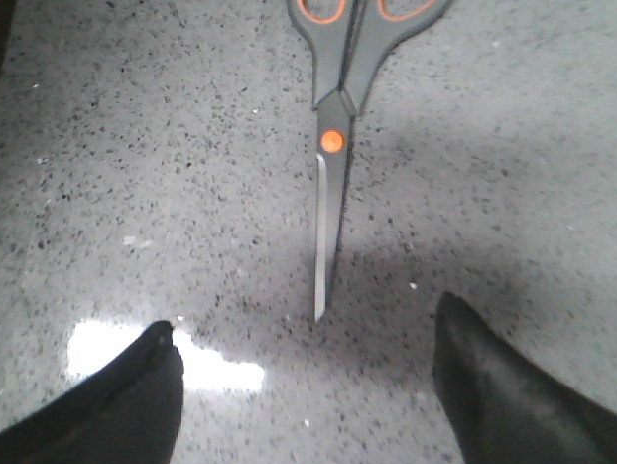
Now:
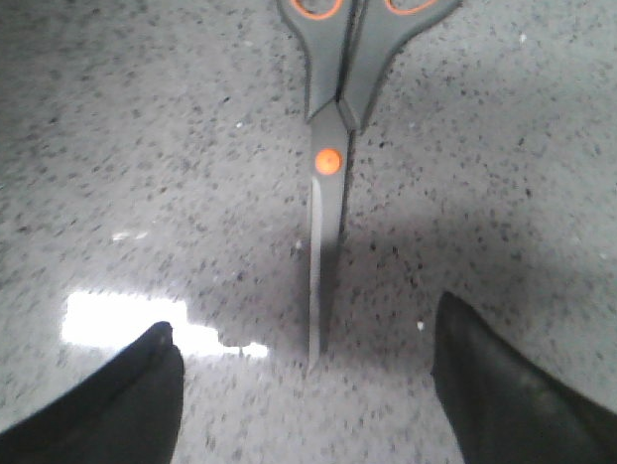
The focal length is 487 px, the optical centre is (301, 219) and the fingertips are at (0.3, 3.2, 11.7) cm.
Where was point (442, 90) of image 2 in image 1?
[429, 86]
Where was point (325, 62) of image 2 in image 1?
[329, 58]
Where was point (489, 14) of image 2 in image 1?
[467, 24]
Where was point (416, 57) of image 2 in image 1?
[406, 57]
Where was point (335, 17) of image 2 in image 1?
[337, 22]
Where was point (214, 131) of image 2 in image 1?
[234, 116]
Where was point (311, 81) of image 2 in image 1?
[317, 75]
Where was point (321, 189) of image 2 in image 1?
[326, 166]
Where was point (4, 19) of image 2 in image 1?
[54, 19]
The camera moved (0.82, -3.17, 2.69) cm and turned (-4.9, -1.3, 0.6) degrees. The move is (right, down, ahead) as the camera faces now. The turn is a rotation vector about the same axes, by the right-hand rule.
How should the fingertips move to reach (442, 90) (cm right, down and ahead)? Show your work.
Same point in image 1: (429, 86)
Lens distortion: small
With the camera's turn undone = (429, 86) rotated by (4.9, 1.3, -0.6) degrees = (443, 38)
Shift in y = 38 - 90 = -52 px
Pixels from centre = 38 - 219 = -181 px
Depth = (focal length * move down - pixels from centre * move ahead) / shift = (487 * (-3.17) - (-181) * 2.69) / (-52) = (-1543.79 - (-486.89)) / (-52) = -1056.9 / (-52) = 20.3 cm
Right of the camera = (x - centre x) * depth / focal length = (442 - 301) * 20.3 / 487 = 5.9 cm
Down from the camera = (y - centre y) * depth / focal length = (90 - 219) * 20.3 / 487 = -5.4 cm
Offset = (right, down, depth) - fingertips = (5.9, -5.4, 20.3) - (0.3, 3.2, 11.7) = (5.6, -8.6, 8.6) cm
Between the fingers? no
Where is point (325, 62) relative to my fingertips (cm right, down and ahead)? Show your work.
Same point in image 1: (329, 58)
Lens distortion: small
With the camera's turn undone = (329, 58) rotated by (4.9, 1.3, -0.6) degrees = (339, 10)
Shift in y = 10 - 62 = -52 px
Pixels from centre = 10 - 219 = -209 px
Depth = (focal length * move down - pixels from centre * move ahead) / shift = (487 * (-3.17) - (-209) * 2.69) / (-52) = (-1543.79 - (-562.21)) / (-52) = -981.58 / (-52) = 18.9 cm
Right of the camera = (x - centre x) * depth / focal length = (325 - 301) * 18.9 / 487 = 0.9 cm
Down from the camera = (y - centre y) * depth / focal length = (62 - 219) * 18.9 / 487 = -6.1 cm
Offset = (right, down, depth) - fingertips = (0.9, -6.1, 18.9) - (0.3, 3.2, 11.7) = (0.6, -9.3, 7.2) cm
Between the fingers? no
